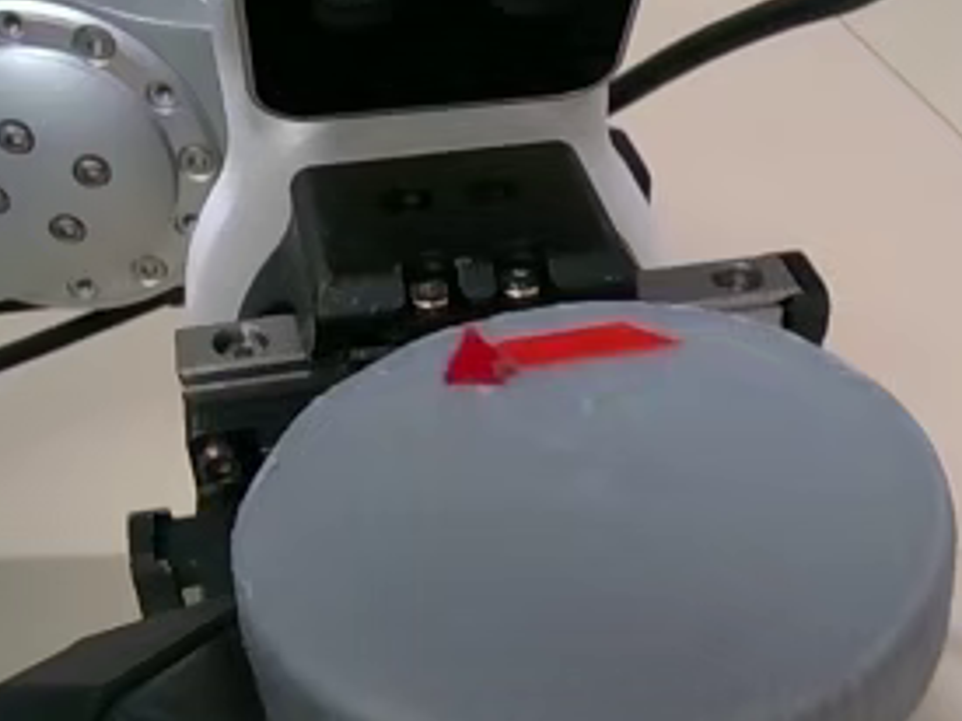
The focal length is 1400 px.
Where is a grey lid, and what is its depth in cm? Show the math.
Position in the image: (606, 607)
Endpoints: (243, 617), (953, 544)
Span in the image = sqrt((953 - 243)^2 + (617 - 544)^2) = 714 px
Actual span: about 4.5 cm
Distance from the camera = focal length * actual span / span in the image = 1400 * 4.5 / 714 = 8.8 cm
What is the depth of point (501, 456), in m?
0.096
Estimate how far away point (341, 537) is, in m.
0.090
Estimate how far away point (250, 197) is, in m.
0.171
